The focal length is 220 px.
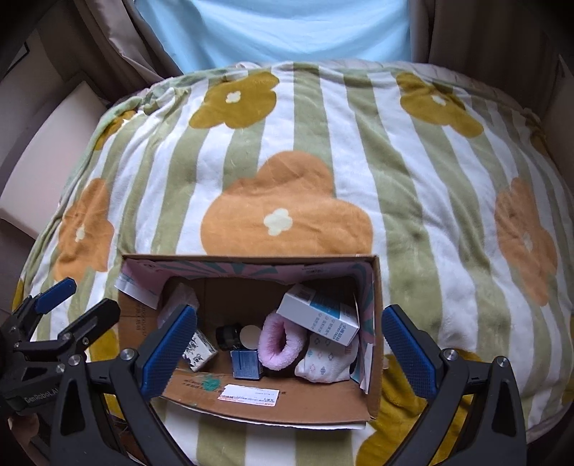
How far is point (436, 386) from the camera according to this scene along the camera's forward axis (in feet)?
0.169

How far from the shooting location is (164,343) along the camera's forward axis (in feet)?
0.238

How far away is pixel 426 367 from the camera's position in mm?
61

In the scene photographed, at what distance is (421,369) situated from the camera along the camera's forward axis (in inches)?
2.51

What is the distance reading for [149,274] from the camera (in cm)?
23.6
